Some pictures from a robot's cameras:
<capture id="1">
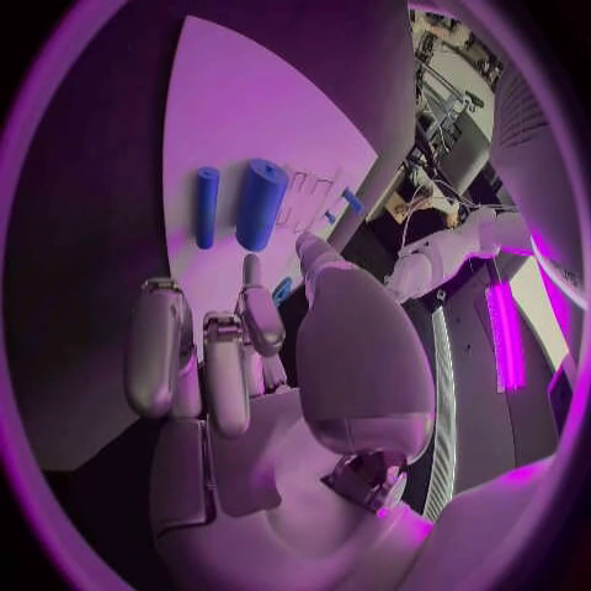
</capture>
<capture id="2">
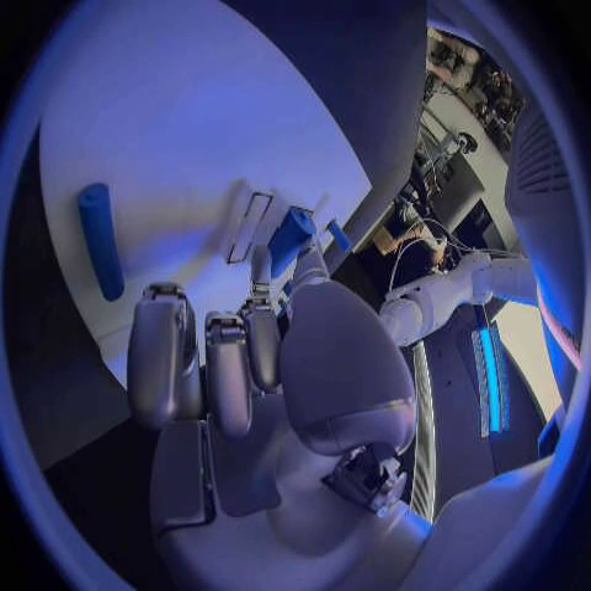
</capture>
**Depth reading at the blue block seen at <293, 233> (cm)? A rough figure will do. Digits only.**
13

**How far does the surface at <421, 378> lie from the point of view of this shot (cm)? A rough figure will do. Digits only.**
224

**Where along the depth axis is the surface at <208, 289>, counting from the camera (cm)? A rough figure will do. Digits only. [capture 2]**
15

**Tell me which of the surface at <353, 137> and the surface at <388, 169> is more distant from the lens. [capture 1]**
surface at <388, 169>

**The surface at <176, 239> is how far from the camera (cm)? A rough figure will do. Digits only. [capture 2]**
9

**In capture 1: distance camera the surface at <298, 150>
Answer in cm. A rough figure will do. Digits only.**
14

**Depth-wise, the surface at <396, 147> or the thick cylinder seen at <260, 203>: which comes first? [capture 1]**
thick cylinder seen at <260, 203>

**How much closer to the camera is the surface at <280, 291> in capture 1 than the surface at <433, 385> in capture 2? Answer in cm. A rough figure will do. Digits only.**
155

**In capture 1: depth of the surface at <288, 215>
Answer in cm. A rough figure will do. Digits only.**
18

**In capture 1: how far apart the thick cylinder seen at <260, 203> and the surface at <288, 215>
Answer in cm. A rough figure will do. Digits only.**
8

